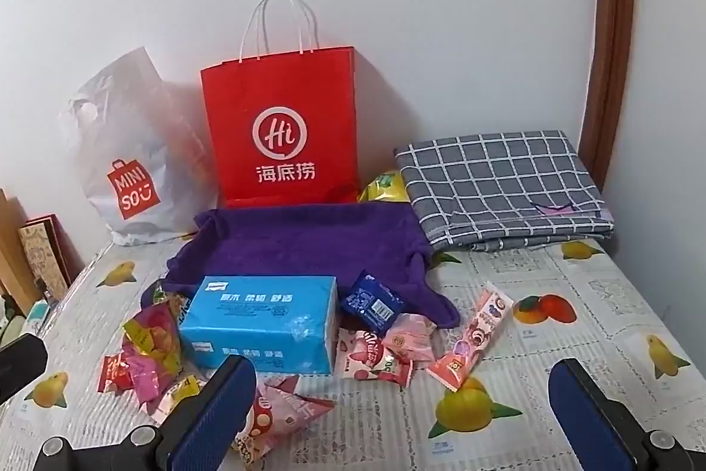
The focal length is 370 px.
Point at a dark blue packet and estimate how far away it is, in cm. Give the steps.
Pixel: (372, 302)
Opposite edges: (351, 288), (393, 322)
Apparent size = sqrt((393 - 351)**2 + (322 - 288)**2) = 54 px
Physical size ~ 5.7 cm
Depth = focal length * physical size / apparent size = 370 * 5.7 / 54 = 39.1 cm
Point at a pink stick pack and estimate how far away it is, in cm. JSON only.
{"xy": [476, 334], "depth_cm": 35.2}
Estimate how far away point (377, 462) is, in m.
0.26
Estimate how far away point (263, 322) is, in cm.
31.9
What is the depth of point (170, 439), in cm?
6.3
